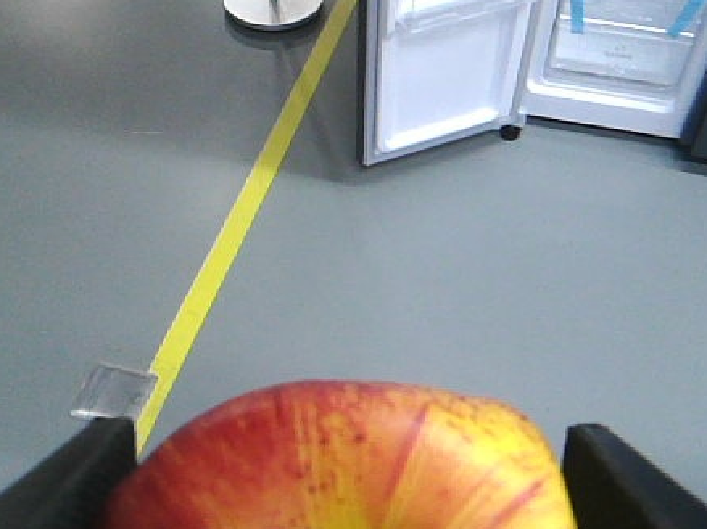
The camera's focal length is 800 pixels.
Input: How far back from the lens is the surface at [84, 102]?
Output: 196.7cm
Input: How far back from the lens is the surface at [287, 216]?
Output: 169.6cm
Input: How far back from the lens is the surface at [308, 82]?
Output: 200.9cm
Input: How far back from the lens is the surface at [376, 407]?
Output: 10.0cm
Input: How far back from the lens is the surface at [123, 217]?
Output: 169.8cm
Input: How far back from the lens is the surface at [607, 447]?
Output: 10.9cm
